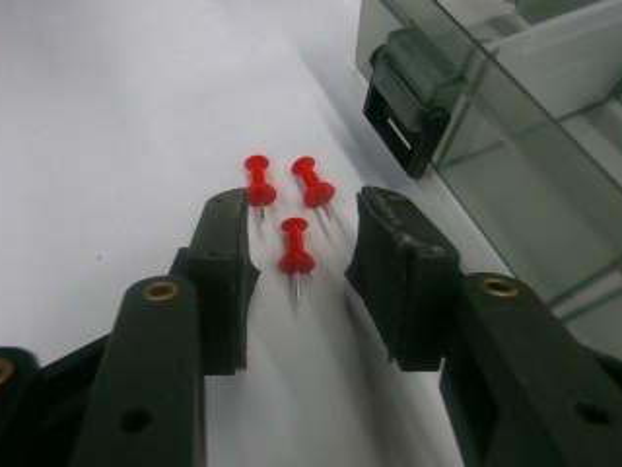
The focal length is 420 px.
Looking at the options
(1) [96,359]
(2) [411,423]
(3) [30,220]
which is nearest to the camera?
(1) [96,359]

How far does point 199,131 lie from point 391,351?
8.8 cm

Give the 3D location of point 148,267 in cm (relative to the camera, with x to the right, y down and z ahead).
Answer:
(-4.3, 0.9, 10.9)

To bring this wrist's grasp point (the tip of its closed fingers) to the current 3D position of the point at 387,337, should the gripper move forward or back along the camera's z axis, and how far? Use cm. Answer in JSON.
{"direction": "back", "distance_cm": 3.2}

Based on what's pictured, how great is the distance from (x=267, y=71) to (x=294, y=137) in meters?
0.030

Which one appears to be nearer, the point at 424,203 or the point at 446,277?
the point at 446,277

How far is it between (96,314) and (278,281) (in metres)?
0.047

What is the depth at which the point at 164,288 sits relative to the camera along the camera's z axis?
0.069 meters

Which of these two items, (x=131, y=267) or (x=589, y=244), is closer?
(x=589, y=244)

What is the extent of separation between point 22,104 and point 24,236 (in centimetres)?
5.3

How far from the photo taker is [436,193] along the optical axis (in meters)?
0.120

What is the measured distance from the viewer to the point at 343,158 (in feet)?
0.411

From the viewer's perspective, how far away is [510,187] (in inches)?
3.67

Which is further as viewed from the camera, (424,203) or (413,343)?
(424,203)

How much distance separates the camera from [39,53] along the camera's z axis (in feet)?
0.478

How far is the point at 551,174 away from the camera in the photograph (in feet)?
0.265

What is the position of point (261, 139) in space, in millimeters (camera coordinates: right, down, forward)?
(-15, -29, 128)

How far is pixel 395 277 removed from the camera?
76 mm

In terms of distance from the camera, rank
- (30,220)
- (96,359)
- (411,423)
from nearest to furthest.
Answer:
1. (96,359)
2. (411,423)
3. (30,220)

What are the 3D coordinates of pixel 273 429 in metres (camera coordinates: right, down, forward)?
(-0.008, 0.043, 0.092)

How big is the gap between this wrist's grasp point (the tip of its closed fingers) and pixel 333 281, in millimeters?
10

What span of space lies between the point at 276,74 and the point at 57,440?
0.393 feet

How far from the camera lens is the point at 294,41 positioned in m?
0.148

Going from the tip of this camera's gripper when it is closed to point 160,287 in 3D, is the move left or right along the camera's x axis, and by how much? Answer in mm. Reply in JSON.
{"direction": "left", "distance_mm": 24}

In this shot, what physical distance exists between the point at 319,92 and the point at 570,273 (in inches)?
3.44

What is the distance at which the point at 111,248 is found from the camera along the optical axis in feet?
0.364

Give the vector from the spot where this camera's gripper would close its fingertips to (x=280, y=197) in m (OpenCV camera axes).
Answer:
(-0.007, -0.017, 0.006)
